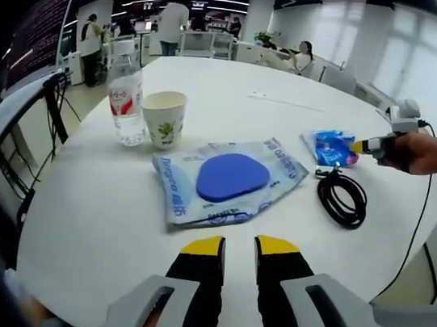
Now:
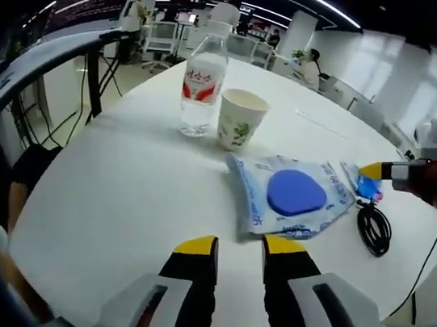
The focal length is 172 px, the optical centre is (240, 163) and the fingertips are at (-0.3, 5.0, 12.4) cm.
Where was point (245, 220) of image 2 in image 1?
[167, 212]
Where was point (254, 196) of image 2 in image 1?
[179, 188]
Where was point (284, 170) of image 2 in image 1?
[217, 156]
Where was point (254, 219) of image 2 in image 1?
[176, 210]
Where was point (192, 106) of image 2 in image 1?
[123, 120]
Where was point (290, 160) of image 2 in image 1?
[225, 144]
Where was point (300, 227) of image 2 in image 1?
[231, 211]
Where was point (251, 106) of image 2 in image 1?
[166, 106]
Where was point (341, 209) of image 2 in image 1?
[289, 184]
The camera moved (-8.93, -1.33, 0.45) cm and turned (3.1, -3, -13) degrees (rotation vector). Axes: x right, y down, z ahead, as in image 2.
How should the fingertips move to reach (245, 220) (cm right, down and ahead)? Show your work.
Same point in image 1: (167, 212)
Lens distortion: too large to triangulate
Depth ≈ 17.4 cm
Right of the camera ≈ 0.6 cm
Down from the camera ≈ 6.0 cm
From the fingertips = (right, down, depth) - fingertips = (0.6, 6.0, 17.4) - (-0.3, 5.0, 12.4) = (0.9, 1.0, 5.0) cm
If I closed now, would that point be between the fingertips? no
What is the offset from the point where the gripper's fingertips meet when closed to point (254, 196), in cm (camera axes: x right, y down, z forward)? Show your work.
Same point in image 1: (179, 188)
Lens distortion: small
With the camera's turn undone = (179, 188) rotated by (-3.1, 3, 13) degrees = (183, 184)
Shift in x = 183 - 254 = -71 px
Pixels from centre = 183 - 240 = -57 px
Depth = (focal length * move right - pixels from centre * move ahead) / shift = (172 * (-8.93) - (-57) * 0.45) / (-71) = (-1535.96 - (-25.65)) / (-71) = -1510.31 / (-71) = 21.3 cm
Right of the camera ≈ 1.9 cm
Down from the camera ≈ 4.2 cm
From the fingertips = (right, down, depth) - fingertips = (1.9, 4.2, 21.3) - (-0.3, 5.0, 12.4) = (2.2, -0.8, 8.9) cm
If I closed now, would that point be between the fingertips? no
